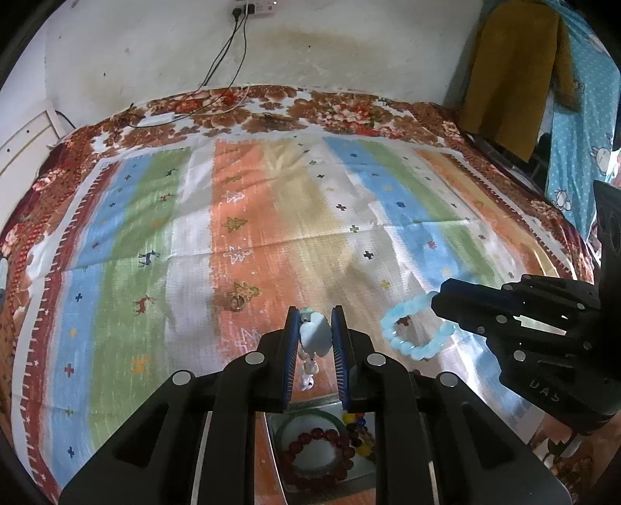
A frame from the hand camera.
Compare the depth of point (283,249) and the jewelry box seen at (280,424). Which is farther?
Point (283,249)
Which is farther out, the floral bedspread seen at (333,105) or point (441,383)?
The floral bedspread seen at (333,105)
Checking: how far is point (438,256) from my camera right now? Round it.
39 centimeters
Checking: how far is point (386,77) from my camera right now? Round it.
87 centimeters
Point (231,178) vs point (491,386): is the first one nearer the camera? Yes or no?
No
